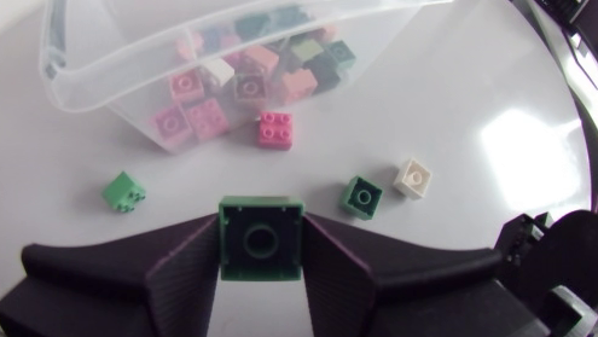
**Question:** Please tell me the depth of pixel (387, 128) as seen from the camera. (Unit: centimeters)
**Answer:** 30.6 cm

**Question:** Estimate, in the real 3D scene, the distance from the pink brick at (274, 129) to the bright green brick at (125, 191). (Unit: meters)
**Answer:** 0.150 m

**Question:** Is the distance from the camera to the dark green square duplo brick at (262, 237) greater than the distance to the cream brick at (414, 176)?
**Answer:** no

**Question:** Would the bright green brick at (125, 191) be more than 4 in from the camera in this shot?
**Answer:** yes

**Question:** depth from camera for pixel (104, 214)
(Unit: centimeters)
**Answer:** 21.9 cm

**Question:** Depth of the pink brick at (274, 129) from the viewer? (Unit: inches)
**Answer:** 10.2 in

